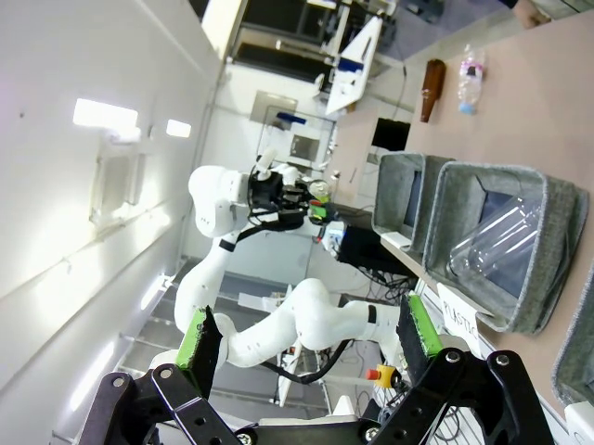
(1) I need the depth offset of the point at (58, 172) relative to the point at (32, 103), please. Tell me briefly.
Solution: By about 0.43 metres.
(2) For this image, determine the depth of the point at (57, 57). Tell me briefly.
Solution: Somewhere near 1.47 metres.
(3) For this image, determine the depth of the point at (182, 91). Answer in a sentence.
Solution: I'd say 3.84 metres.
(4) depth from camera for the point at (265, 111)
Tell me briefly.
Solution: Maybe 5.35 metres.
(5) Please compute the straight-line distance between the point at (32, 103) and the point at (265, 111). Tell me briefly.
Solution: Roughly 4.25 metres.
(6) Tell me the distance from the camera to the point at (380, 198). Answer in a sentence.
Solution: I'd say 0.96 metres.
